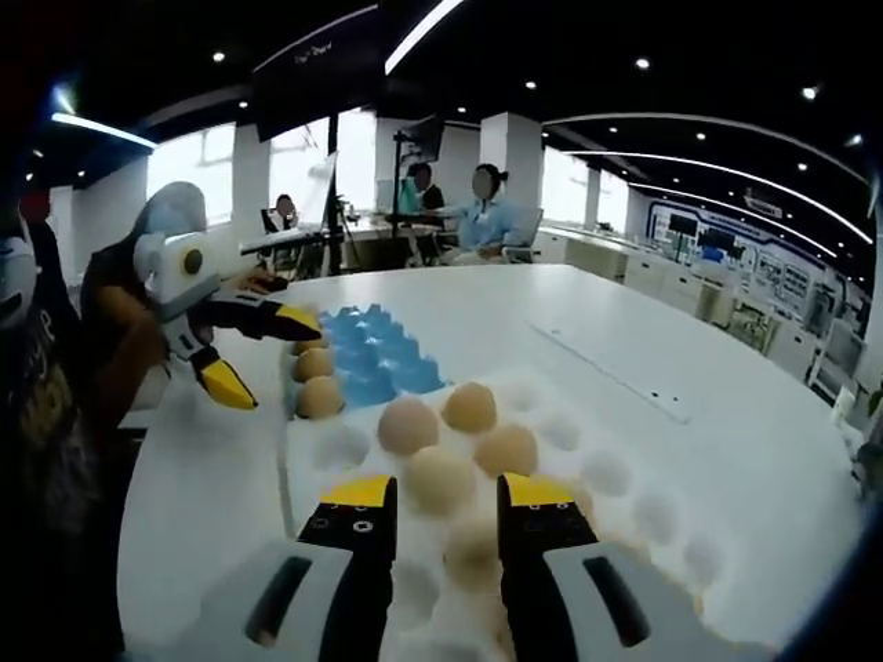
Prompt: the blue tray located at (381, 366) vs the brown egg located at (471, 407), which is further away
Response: the blue tray

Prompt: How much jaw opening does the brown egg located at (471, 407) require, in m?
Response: 0.040 meters

